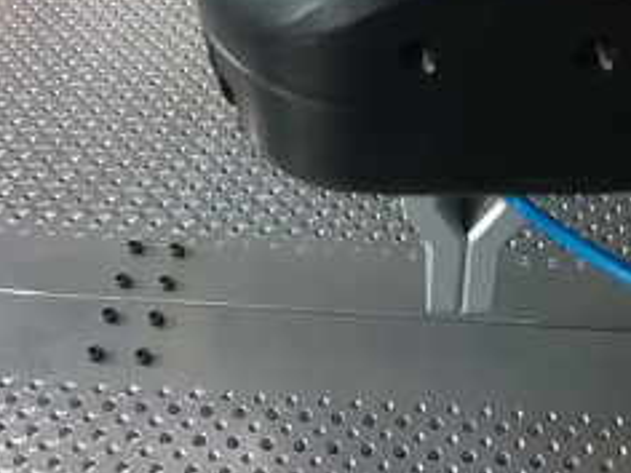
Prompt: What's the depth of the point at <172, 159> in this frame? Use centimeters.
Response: 65.6 cm

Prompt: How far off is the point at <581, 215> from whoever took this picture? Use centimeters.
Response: 58.9 cm

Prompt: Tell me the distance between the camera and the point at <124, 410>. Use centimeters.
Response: 50.7 cm

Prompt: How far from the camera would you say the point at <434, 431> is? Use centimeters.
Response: 48.1 cm

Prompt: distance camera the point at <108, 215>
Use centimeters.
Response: 61.8 cm

